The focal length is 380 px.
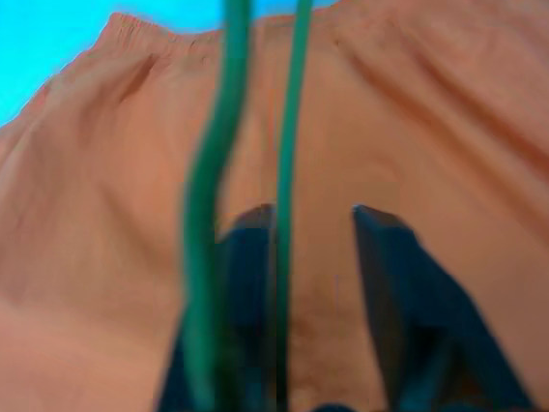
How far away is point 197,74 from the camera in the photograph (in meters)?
0.211

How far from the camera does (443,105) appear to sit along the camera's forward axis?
18.0cm

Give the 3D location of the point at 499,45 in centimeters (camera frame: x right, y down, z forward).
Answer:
(11.0, -7.9, 18.3)

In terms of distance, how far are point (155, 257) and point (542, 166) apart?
0.589ft

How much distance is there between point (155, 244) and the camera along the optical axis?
7.16 inches

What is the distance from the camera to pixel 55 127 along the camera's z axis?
0.669 ft

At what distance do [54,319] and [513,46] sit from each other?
24.7 cm

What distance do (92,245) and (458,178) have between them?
173 mm

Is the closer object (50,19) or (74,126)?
(74,126)

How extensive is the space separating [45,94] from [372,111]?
19.0 cm

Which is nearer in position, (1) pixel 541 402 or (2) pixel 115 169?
(1) pixel 541 402

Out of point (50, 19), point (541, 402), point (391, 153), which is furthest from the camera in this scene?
point (50, 19)

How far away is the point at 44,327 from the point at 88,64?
155mm

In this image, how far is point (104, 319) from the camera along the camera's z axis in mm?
163

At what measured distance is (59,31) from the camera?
28.0 centimetres

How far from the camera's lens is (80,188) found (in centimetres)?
19.3

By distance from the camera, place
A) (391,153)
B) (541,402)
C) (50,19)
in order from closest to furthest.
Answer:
(541,402)
(391,153)
(50,19)

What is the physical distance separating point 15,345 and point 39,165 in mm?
87

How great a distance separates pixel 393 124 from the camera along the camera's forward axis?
183mm

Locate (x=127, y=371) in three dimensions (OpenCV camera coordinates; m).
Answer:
(-0.063, 0.071, 0.161)

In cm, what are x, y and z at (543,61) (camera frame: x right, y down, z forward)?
(12.8, -6.9, 17.7)

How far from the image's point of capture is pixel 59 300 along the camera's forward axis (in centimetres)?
16.5

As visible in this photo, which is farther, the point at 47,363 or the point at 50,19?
the point at 50,19
